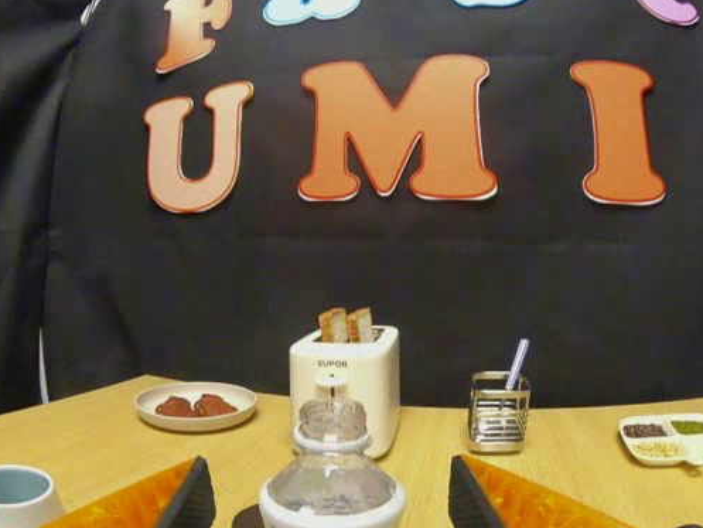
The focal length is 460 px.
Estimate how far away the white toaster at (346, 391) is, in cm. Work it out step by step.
Actual size ≈ 12.2 cm
Opposite edges: (290, 391), (398, 391)
Size in pixels = 398 − 290 = 108 px
Depth = focal length × actual size ÷ size in pixels = 460 × 12.2 ÷ 108 = 52.0 cm
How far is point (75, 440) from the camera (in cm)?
49.3
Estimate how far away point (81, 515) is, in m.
0.094
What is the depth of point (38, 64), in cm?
103.1
